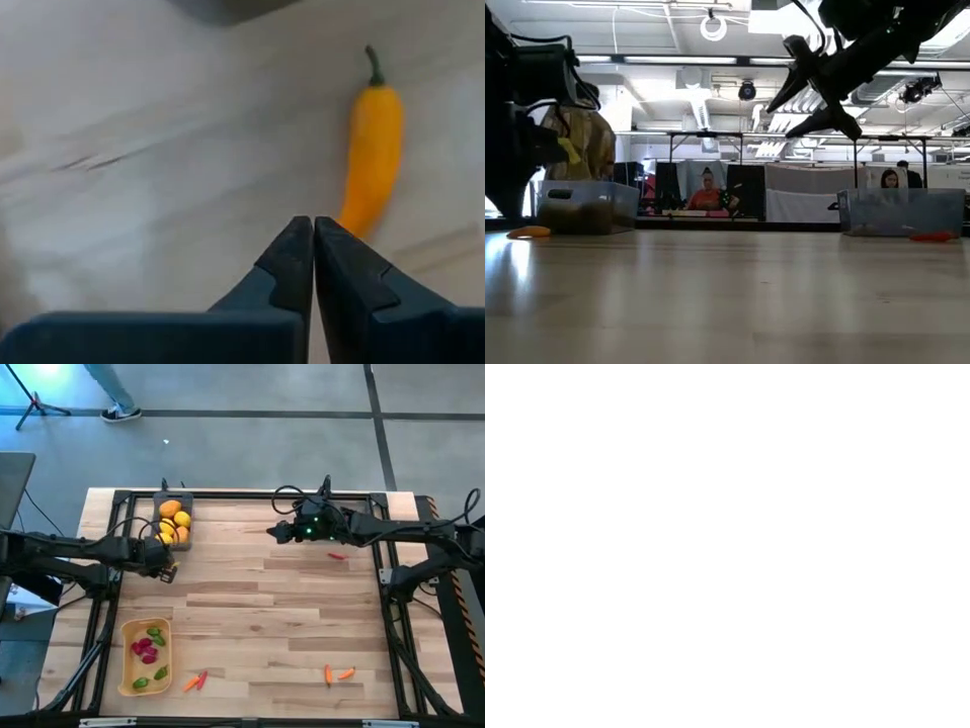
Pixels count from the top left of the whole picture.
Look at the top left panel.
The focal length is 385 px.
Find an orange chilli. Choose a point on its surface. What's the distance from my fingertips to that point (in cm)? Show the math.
Where the fingertips would meet: at (315, 236), depth ≈ 11.0 cm
Orange chilli: at (373, 149), depth ≈ 12.3 cm
Forward = object depth − fingertip depth = 12.3 − 11.0 = 1.3 cm
Right of the fingertips ≈ 2.0 cm
Down from the fingertips ≈ -2.6 cm
Straight-line distance = √(forward² + right² + down²) = √(1.3² + 2.0² + (-2.6)²) = 3.5 cm
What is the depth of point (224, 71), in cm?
13.3
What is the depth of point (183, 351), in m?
0.035
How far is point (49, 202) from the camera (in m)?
0.138
